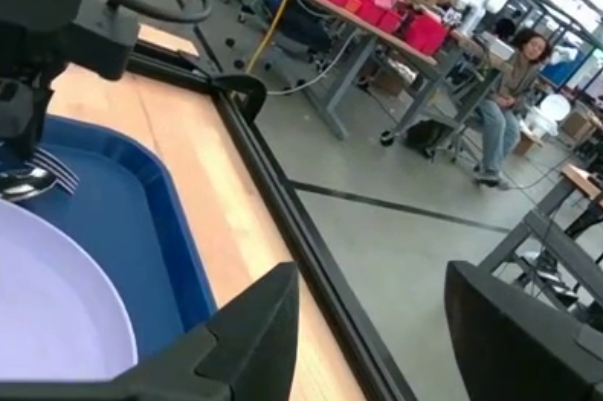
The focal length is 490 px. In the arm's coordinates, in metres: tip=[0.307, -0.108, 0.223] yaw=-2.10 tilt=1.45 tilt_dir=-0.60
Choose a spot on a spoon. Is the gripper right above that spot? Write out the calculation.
Spoon: pixel (17, 185)
Going straight down, the gripper lands: below the picture
Gap right in the picture ≈ -0.157 m
Gap up in the picture ≈ 0.238 m
Picture right, in the arm's axes = (cos(yaw), sin(yaw)) = (cos(-2.10), sin(-2.10)) = (-0.505, -0.863)
Picture up, in the arm's axes = (-sin(yaw), cos(yaw)) = (0.863, -0.505)
Move = gap right * picture right + gap up * picture up = -0.157 * (-0.505, -0.863) + 0.238 * (0.863, -0.505) = (0.285, 0.015) m
Goal = tip + move = (0.307, -0.108) + (0.285, 0.015) = (0.592, -0.093) m
Distance to move = sqrt(0.285^2 + 0.015^2) = 0.285 m
Lined up (within 0.02 m)? 0.285 >= 0.02, so no
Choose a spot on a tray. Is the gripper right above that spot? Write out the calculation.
Tray: pixel (122, 217)
Going straight down, the gripper lands: below the picture
Gap right in the picture ≈ -0.083 m
Gap up in the picture ≈ 0.277 m
Picture right, in the arm's axes = (cos(yaw), sin(yaw)) = (cos(-2.10), sin(-2.10)) = (-0.505, -0.863)
Picture up, in the arm's axes = (-sin(yaw), cos(yaw)) = (0.863, -0.505)
Move = gap right * picture right + gap up * picture up = -0.083 * (-0.505, -0.863) + 0.277 * (0.863, -0.505) = (0.281, -0.068) m
Goal = tip + move = (0.307, -0.108) + (0.281, -0.068) = (0.588, -0.176) m
Distance to move = sqrt(0.281^2 + (-0.068)^2) = 0.289 m
Lined up (within 0.02 m)? 0.289 >= 0.02, so no
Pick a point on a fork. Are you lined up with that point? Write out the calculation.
Fork: pixel (43, 160)
Going straight down, the gripper lands: below the picture
Gap right in the picture ≈ -0.160 m
Gap up in the picture ≈ 0.285 m
Picture right, in the arm's axes = (cos(yaw), sin(yaw)) = (cos(-2.10), sin(-2.10)) = (-0.505, -0.863)
Picture up, in the arm's axes = (-sin(yaw), cos(yaw)) = (0.863, -0.505)
Move = gap right * picture right + gap up * picture up = -0.160 * (-0.505, -0.863) + 0.285 * (0.863, -0.505) = (0.327, -0.006) m
Goal = tip + move = (0.307, -0.108) + (0.327, -0.006) = (0.634, -0.114) m
Distance to move = sqrt(0.327^2 + (-0.006)^2) = 0.327 m
Lined up (within 0.02 m)? 0.327 >= 0.02, so no
